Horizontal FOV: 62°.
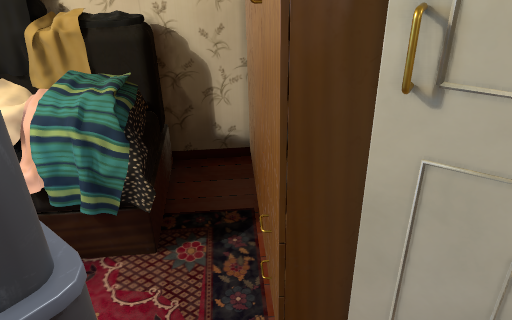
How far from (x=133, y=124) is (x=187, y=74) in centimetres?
67.1

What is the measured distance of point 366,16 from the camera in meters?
0.836

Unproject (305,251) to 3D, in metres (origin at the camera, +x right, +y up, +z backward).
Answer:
(0.133, -0.245, -1.133)

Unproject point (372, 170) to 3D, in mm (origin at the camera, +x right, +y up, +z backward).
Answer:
(250, -23, -908)

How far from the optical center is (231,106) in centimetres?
229.2

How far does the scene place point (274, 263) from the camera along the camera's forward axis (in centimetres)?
127.9

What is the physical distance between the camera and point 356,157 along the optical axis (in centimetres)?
99.8

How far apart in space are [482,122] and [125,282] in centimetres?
136.3

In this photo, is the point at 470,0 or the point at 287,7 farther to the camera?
the point at 287,7

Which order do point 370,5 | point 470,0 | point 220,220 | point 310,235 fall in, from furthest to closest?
point 220,220, point 310,235, point 370,5, point 470,0

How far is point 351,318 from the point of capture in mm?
1146

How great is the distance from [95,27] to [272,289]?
1.333 m

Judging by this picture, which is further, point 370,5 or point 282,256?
point 282,256

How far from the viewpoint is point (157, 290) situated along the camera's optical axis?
5.193ft

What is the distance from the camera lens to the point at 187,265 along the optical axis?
169.2 cm

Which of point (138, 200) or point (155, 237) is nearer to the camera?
point (138, 200)

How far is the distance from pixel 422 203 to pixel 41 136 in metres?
1.241

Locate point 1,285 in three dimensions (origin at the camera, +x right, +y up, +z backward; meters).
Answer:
(-0.174, -0.086, -0.289)

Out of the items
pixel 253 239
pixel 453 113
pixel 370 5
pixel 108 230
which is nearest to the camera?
pixel 453 113

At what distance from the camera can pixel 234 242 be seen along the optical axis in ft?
5.922

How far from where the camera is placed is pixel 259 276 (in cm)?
163.3

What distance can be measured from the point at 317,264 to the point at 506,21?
742 millimetres

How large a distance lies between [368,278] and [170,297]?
0.805 meters
